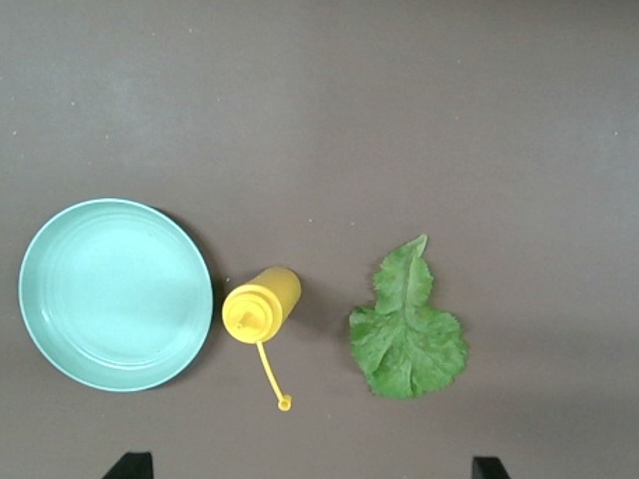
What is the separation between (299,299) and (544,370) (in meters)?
0.268

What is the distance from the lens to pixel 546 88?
527 mm

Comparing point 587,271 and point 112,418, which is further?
point 112,418

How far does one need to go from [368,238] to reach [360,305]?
7.0cm

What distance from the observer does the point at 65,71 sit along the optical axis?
22.27 inches

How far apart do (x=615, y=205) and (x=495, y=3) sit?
233 millimetres

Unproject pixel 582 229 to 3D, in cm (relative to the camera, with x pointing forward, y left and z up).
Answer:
(53.4, -26.7, 1.0)

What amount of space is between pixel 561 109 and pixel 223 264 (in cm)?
37.4

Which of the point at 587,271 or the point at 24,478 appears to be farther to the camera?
the point at 24,478

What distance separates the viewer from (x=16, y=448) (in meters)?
0.604

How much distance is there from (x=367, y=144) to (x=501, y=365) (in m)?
0.268

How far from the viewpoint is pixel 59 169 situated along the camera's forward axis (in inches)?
22.61

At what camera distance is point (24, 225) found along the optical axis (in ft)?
1.911

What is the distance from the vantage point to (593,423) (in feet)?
1.797

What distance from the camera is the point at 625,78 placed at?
520 mm

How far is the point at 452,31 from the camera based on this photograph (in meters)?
0.530

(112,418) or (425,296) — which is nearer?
(425,296)

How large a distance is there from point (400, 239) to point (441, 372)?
145 millimetres

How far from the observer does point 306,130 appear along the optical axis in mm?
549

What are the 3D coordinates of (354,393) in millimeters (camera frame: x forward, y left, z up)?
(568, -37, -164)

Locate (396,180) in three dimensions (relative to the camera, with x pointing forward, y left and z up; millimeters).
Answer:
(546, -78, 59)
